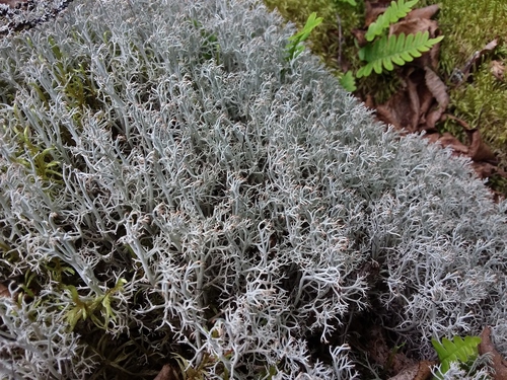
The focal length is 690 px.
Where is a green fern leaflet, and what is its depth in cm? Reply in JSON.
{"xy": [394, 52], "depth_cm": 31.3}
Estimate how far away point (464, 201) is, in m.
0.25
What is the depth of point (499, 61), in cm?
30.6
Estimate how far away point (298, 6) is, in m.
0.32
